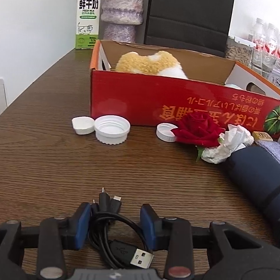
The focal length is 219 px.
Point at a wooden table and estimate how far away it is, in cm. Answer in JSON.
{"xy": [29, 164], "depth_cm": 21.2}
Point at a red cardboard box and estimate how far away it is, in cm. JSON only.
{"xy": [176, 103], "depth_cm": 25.7}
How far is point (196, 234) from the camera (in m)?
0.096
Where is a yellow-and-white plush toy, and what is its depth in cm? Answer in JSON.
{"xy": [148, 63], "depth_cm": 31.0}
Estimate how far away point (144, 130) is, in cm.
27.5
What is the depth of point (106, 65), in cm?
38.5
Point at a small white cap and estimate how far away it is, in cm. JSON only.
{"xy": [83, 125], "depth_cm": 25.3}
